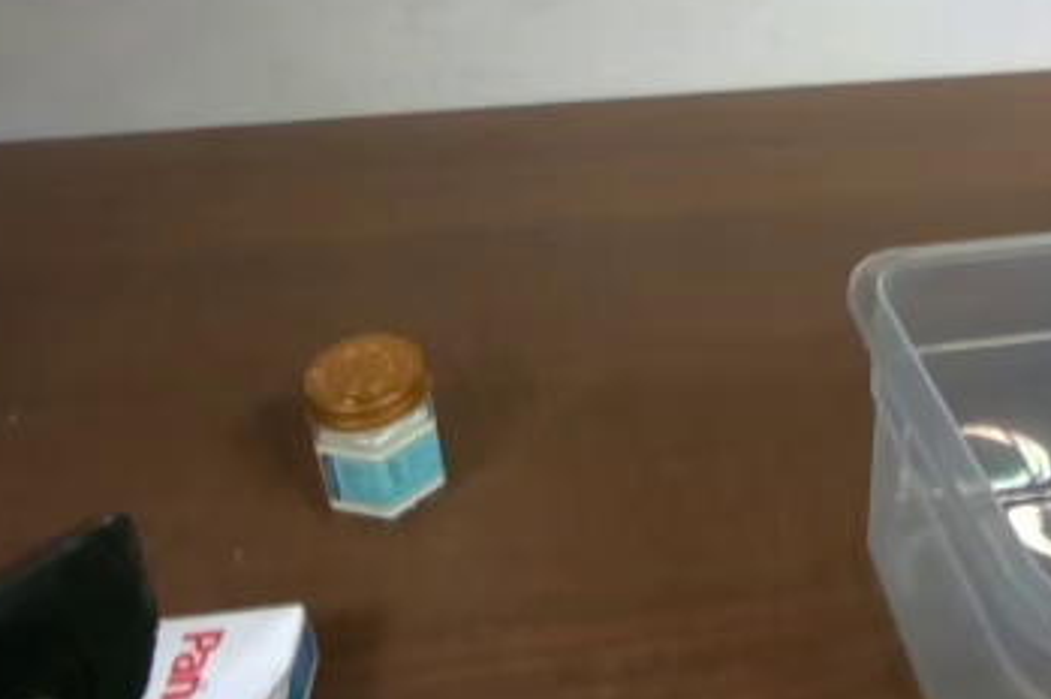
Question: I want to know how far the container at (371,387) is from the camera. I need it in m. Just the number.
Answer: 0.307

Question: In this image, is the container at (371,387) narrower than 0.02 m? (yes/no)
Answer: no

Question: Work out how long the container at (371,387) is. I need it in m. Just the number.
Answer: 0.060

